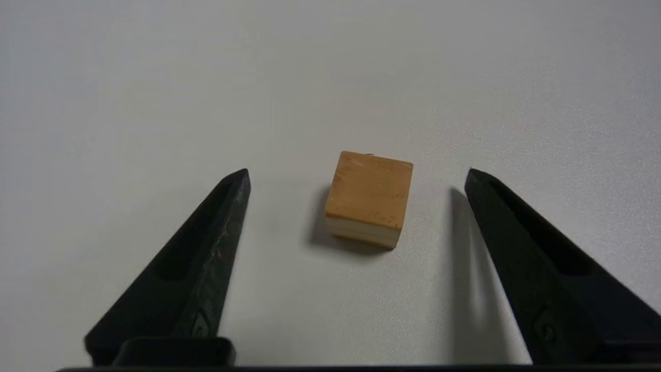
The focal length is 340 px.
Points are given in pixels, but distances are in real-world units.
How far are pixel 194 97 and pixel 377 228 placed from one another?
11.4 cm

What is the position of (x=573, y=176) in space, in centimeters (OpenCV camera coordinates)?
(10.5, -0.4, 14.4)

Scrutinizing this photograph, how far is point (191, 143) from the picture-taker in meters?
0.153

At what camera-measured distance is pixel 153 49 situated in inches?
6.94

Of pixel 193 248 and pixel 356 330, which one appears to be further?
pixel 356 330

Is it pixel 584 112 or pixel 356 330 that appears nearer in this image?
pixel 356 330

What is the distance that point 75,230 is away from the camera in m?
0.136

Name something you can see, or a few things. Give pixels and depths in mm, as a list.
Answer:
- small tan wooden cube (369, 196): 113 mm

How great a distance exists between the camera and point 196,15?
18.7 cm

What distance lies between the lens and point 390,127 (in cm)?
15.5

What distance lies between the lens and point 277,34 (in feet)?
0.590

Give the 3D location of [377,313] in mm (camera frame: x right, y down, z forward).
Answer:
(17, 47, 123)

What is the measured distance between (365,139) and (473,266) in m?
0.069

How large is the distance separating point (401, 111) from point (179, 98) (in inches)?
4.27

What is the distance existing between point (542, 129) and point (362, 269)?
106mm

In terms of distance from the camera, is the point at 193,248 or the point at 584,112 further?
the point at 584,112

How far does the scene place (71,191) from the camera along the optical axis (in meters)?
0.144

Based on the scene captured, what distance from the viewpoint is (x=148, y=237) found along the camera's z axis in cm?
13.5
